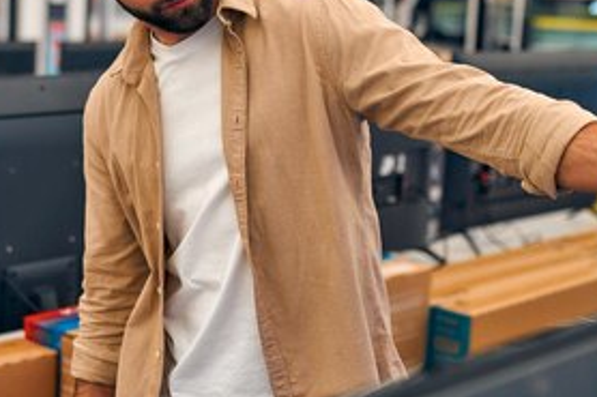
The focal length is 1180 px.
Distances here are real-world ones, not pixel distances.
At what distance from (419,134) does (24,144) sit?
33.7 inches

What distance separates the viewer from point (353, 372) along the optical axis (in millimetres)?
1510

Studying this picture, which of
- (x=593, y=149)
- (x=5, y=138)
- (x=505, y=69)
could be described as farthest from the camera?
(x=505, y=69)

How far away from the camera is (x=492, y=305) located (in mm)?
2579

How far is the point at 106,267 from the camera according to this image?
1.62 metres

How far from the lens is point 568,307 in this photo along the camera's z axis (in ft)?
9.17

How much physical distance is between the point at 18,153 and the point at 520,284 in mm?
1316

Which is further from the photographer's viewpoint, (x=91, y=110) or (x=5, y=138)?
(x=5, y=138)

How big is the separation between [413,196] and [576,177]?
167 centimetres

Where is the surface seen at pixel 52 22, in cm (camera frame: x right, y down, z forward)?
(-145, -104, 685)

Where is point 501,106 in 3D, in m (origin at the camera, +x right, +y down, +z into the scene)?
(0.22, -0.10, 1.28)

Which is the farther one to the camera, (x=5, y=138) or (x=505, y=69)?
(x=505, y=69)

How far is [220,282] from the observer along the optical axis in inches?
59.2

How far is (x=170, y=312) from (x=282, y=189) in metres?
0.25

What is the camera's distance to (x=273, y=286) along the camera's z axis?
58.1 inches

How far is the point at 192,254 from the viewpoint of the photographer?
1.52 m

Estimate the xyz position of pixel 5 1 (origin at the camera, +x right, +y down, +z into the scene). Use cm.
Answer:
(-179, -121, 704)

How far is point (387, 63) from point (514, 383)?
0.79 m

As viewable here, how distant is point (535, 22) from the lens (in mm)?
14349

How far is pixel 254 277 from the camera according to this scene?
1474 millimetres

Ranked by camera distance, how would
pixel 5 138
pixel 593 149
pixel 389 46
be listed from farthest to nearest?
pixel 5 138
pixel 389 46
pixel 593 149

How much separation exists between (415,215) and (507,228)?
1651mm

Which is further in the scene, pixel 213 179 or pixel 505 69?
pixel 505 69
